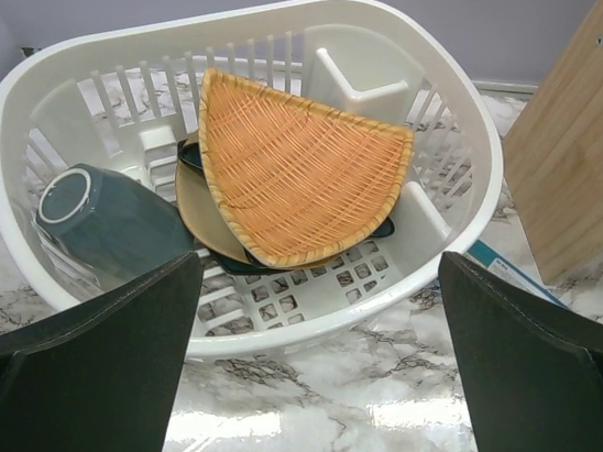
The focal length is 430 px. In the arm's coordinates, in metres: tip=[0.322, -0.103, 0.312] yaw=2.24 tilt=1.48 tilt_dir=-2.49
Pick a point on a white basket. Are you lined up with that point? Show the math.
White basket: pixel (107, 99)
Going straight down, the gripper lands at: (285, 410)
Gap right in the image ≈ -0.197 m
Gap up in the image ≈ 0.258 m
Image right, in the arm's axes = (cos(yaw), sin(yaw)) = (cos(2.24), sin(2.24)) = (-0.620, 0.784)
Image up, in the arm's axes = (-sin(yaw), cos(yaw)) = (-0.784, -0.620)
Move = gap right × image right + gap up × image up = -0.197 × (-0.620, 0.784) + 0.258 × (-0.784, -0.620) = (-0.080, -0.314) m
Goal = tip + move = (0.322, -0.103) + (-0.080, -0.314) = (0.242, -0.417) m
Distance to move = √((-0.080)² + (-0.314)²) = 0.324 m
Lined up (within 0.02 m)? 0.324 ≥ 0.02, so no
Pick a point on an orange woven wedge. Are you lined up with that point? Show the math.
Orange woven wedge: pixel (305, 175)
Going straight down, the gripper lands at: (285, 410)
Gap right in the image ≈ 0.003 m
Gap up in the image ≈ 0.212 m
Image right, in the arm's axes = (cos(yaw), sin(yaw)) = (cos(2.24), sin(2.24)) = (-0.620, 0.784)
Image up, in the arm's axes = (-sin(yaw), cos(yaw)) = (-0.784, -0.620)
Move = gap right × image right + gap up × image up = 0.003 × (-0.620, 0.784) + 0.212 × (-0.784, -0.620) = (-0.168, -0.129) m
Goal = tip + move = (0.322, -0.103) + (-0.168, -0.129) = (0.154, -0.232) m
Distance to move = √((-0.168)² + (-0.129)²) = 0.212 m
Lined up (within 0.02 m)? 0.212 ≥ 0.02, so no
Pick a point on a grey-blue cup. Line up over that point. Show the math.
Grey-blue cup: pixel (109, 222)
Going straight down, the gripper lands at: (285, 410)
Gap right in the image ≈ -0.146 m
Gap up in the image ≈ 0.106 m
Image right, in the arm's axes = (cos(yaw), sin(yaw)) = (cos(2.24), sin(2.24)) = (-0.620, 0.784)
Image up, in the arm's axes = (-sin(yaw), cos(yaw)) = (-0.784, -0.620)
Move = gap right × image right + gap up × image up = -0.146 × (-0.620, 0.784) + 0.106 × (-0.784, -0.620) = (0.007, -0.180) m
Goal = tip + move = (0.322, -0.103) + (0.007, -0.180) = (0.329, -0.283) m
Distance to move = √(0.007² + (-0.180)²) = 0.180 m
Lined up before moving (within 0.02 m)? 0.180 ≥ 0.02, so no
